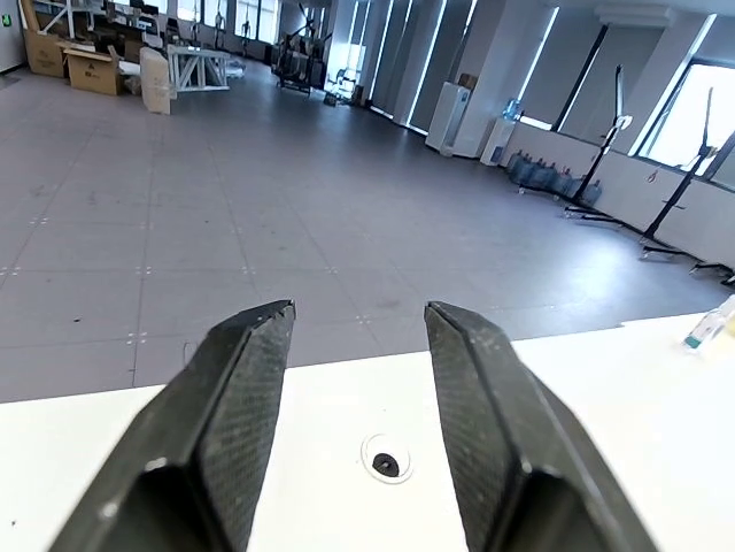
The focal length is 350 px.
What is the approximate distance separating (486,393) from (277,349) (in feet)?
0.162

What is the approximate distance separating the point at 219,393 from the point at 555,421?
2.18 inches

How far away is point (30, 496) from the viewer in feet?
0.882

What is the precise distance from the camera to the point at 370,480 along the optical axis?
353mm

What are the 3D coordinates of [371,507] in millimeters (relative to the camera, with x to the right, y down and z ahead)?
(4, 203, 332)

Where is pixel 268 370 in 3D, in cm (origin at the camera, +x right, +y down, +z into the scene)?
(-2.2, 1.7, 7.8)

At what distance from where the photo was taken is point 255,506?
7.1 centimetres

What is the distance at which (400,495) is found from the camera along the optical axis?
0.348 meters

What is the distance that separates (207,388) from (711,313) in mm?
999

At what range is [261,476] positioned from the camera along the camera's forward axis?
74 mm

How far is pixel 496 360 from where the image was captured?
0.212 ft

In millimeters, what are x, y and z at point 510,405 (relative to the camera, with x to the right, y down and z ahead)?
(24, 18, 58)

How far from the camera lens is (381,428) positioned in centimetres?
40.7

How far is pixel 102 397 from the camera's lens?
13.80 inches

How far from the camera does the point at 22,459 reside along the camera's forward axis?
0.945 ft

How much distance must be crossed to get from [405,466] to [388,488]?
0.032 m
